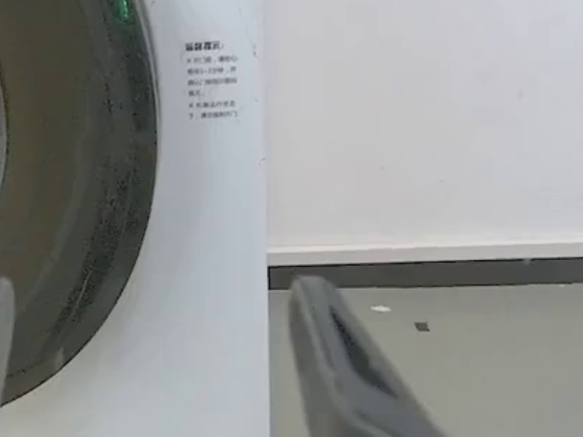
(1) What's the distance from my viewpoint to the spot at (x=527, y=117)?
A) 97.8 cm B) 45.9 cm C) 21.5 cm D) 10.1 cm
Solution: A
(2) Compute the depth of the white washing machine seen at (x=197, y=323) in camera coordinates.
A) 22.3 cm B) 33.1 cm C) 49.1 cm
Solution: C
(3) What's the as-the-crow-flies distance from the white washing machine seen at (x=197, y=323) to the spot at (x=426, y=152)?
A) 31.1 cm B) 57.5 cm
Solution: B
(4) From the camera, how far is the spot at (x=236, y=386)?
A) 95.1 cm B) 51.7 cm
Solution: B
(5) Find the distance between the spot at (x=155, y=207) and the camera.
A) 45.0 cm B) 67.8 cm C) 29.8 cm
Solution: A
(6) Which of these is closer to the viewer: the spot at (x=522, y=142) or the spot at (x=156, y=134)?
A) the spot at (x=522, y=142) B) the spot at (x=156, y=134)
Solution: B
(7) In this image, is the spot at (x=426, y=152) over 200 cm away from the camera?
A) Yes B) No
Solution: B
(8) Give me the range from the camera to the spot at (x=549, y=302).
A) 62.9 cm B) 37.5 cm C) 22.4 cm D) 105.3 cm
Solution: D
